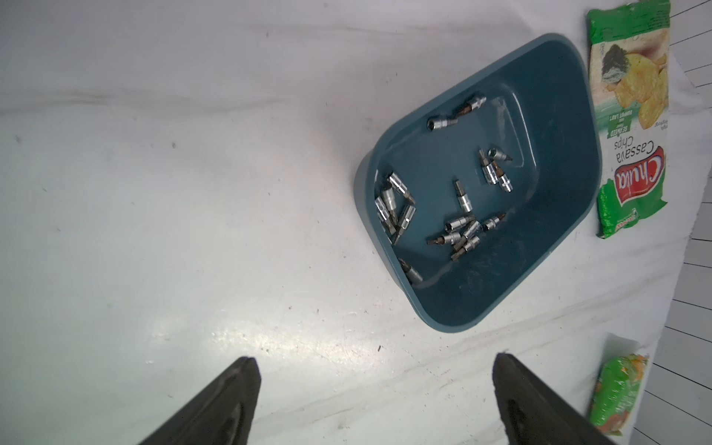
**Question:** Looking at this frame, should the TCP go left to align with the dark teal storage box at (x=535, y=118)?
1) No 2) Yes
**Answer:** 1) No

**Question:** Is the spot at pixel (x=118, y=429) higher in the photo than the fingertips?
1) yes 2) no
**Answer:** 2) no

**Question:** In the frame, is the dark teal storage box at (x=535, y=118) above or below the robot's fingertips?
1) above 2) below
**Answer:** 1) above

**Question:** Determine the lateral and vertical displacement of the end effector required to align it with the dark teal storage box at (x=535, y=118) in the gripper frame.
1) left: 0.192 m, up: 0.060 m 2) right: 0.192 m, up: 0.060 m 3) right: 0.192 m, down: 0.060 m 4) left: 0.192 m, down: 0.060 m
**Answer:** 2) right: 0.192 m, up: 0.060 m

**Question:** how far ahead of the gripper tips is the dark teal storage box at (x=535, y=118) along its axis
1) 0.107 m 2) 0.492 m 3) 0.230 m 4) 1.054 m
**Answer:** 3) 0.230 m

